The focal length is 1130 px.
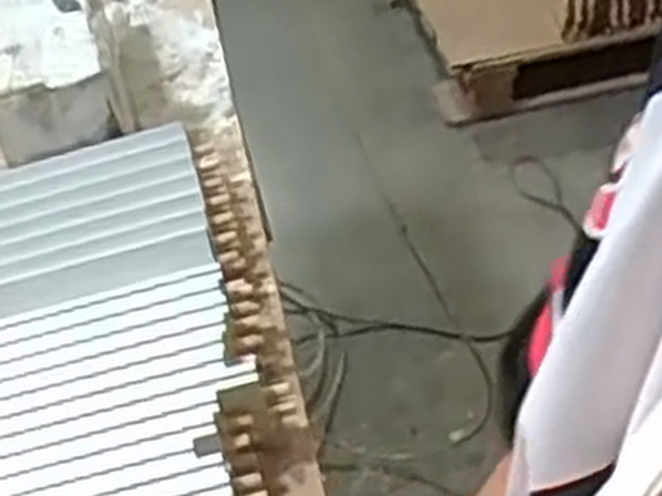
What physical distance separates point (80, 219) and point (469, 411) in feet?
3.677

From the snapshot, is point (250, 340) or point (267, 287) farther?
point (267, 287)

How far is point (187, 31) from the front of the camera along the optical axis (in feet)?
3.557

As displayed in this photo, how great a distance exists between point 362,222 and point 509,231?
27.6cm

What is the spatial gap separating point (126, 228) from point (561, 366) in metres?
0.527

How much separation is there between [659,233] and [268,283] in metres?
0.559

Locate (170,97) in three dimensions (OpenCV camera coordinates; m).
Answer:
(-0.146, -0.136, 1.036)

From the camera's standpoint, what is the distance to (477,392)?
1.846 m

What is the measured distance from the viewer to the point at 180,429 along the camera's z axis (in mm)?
664

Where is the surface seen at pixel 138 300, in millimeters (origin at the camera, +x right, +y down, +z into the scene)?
(-128, 35, 745)

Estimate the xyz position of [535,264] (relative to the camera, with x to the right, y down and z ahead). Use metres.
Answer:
(0.355, 0.032, 2.040)

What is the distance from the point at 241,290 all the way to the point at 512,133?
1.644 metres

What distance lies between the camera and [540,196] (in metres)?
2.220

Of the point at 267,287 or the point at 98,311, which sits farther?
the point at 267,287

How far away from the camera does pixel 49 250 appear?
799mm

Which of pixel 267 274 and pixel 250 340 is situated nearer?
pixel 250 340

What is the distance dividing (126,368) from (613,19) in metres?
1.839

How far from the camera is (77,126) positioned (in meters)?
0.884

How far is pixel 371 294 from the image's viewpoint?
1988mm

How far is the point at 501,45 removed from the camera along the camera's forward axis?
2.672 meters

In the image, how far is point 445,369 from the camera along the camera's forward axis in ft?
6.229
